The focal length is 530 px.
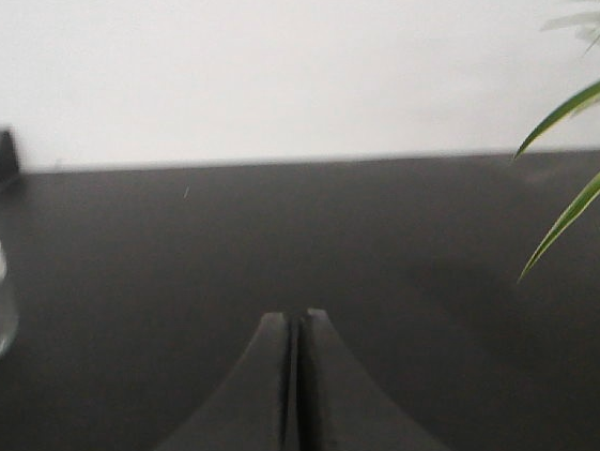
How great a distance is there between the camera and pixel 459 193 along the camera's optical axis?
0.696m

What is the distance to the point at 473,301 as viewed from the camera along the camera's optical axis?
46.4cm

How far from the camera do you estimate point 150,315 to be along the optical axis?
458 millimetres

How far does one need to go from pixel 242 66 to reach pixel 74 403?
552mm

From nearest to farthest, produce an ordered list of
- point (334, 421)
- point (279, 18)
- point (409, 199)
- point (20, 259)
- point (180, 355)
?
1. point (334, 421)
2. point (180, 355)
3. point (20, 259)
4. point (409, 199)
5. point (279, 18)

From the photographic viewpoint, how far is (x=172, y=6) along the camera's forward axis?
73.4 centimetres

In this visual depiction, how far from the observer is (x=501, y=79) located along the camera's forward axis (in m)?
0.810

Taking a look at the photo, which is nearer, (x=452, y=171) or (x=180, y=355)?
(x=180, y=355)

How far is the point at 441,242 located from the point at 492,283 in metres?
0.087

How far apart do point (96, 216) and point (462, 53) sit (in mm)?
574

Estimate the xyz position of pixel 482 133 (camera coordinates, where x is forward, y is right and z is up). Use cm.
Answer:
(84.8, 29.7, 14.9)

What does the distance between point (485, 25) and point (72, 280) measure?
0.659 m

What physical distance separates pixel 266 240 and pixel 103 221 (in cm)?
21.5

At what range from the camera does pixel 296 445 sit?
0.325 meters

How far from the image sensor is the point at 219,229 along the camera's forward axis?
61.1cm

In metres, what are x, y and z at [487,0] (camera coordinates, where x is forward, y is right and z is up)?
(0.755, 0.270, 0.325)

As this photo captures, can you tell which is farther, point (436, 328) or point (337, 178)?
point (337, 178)

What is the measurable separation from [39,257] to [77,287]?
0.092 m

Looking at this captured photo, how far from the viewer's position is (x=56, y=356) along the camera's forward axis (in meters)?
0.413

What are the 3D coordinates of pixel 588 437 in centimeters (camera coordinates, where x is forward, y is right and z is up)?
(32.7, 17.8, -13.1)

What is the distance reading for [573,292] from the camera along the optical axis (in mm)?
474

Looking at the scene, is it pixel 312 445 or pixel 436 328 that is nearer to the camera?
pixel 312 445

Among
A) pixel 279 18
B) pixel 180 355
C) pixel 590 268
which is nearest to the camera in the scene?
pixel 180 355
